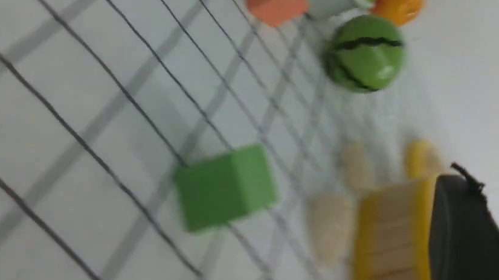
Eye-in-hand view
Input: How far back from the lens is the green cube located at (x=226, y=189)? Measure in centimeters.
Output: 27.0 centimeters
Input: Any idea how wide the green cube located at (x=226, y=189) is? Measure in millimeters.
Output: 32 millimeters
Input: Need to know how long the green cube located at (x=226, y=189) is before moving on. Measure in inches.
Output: 1.9 inches
